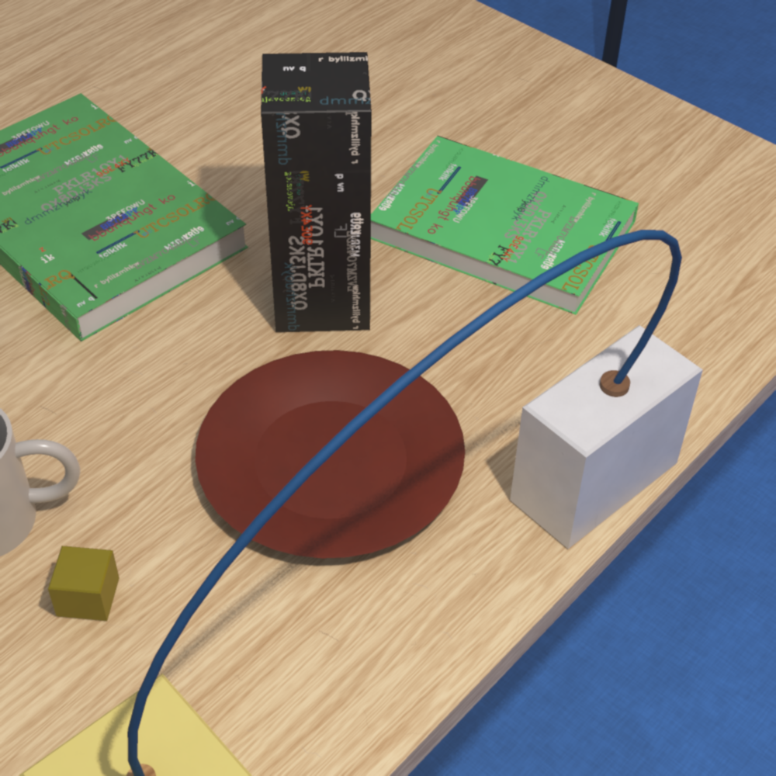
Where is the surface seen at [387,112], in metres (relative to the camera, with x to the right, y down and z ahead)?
(0.000, -0.254, 1.228)

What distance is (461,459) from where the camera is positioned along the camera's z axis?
0.93 m

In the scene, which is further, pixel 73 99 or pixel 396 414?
pixel 73 99

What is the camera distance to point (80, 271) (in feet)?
3.41

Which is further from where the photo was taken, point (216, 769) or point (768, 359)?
point (768, 359)

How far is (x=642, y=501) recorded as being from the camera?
0.93 metres

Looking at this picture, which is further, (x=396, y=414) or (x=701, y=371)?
(x=396, y=414)

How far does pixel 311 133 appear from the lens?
0.90 m

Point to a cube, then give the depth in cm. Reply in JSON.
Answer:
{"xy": [84, 583], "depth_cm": 83.7}

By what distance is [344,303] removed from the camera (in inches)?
39.91

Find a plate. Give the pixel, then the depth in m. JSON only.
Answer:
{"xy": [357, 480], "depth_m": 0.932}

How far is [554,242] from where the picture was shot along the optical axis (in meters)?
1.08

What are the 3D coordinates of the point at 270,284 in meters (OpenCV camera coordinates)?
(-0.095, -0.083, 1.071)

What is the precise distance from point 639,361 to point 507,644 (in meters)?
0.20

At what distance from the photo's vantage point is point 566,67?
4.204 feet

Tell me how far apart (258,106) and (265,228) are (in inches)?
6.75

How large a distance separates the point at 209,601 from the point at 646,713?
85.9 cm

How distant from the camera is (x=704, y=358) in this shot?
1.02m

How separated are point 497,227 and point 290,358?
0.713 feet
